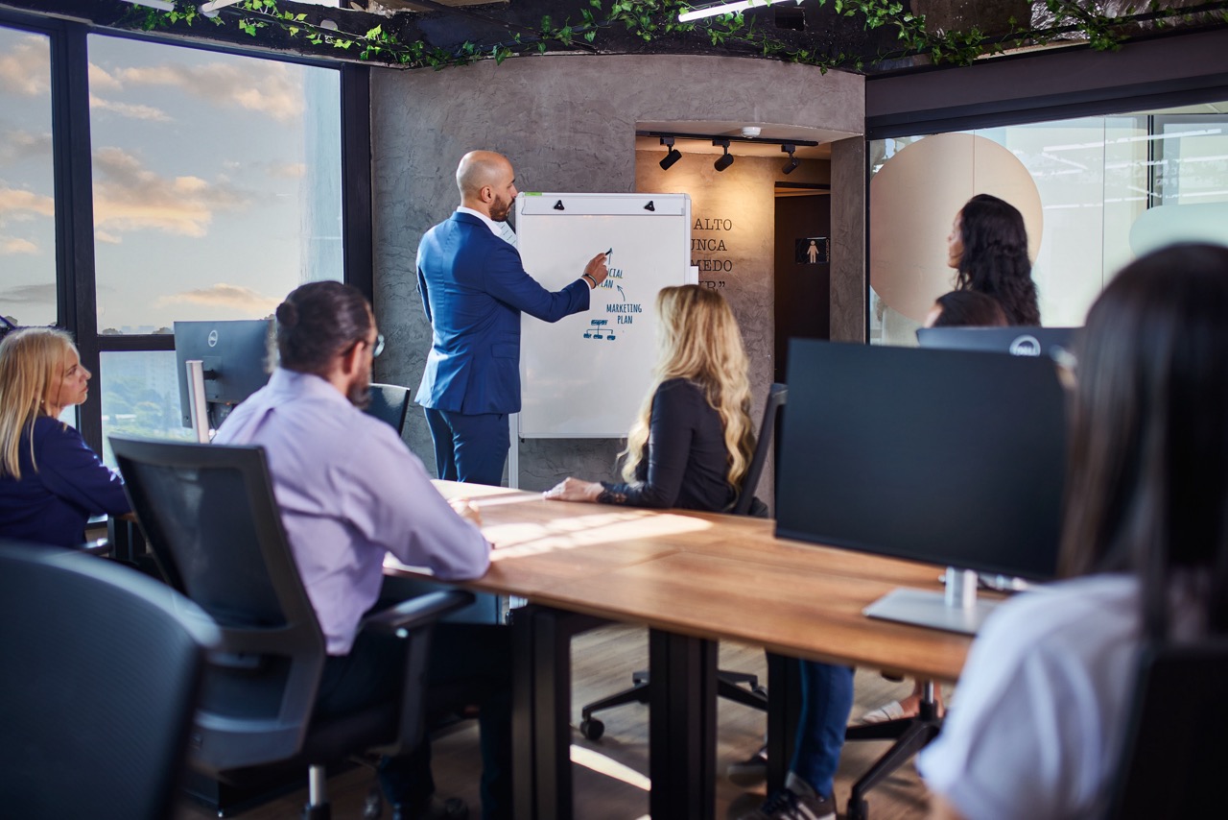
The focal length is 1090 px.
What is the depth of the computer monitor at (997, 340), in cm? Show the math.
Edges: (917, 340), (1075, 342)
Real size ~ 32.0 cm
Apparent size = sqrt((1075 - 917)**2 + (342 - 340)**2) = 158 px
Distance = focal length * real size / apparent size = 1090 * 32.0 / 158 = 220.8 cm
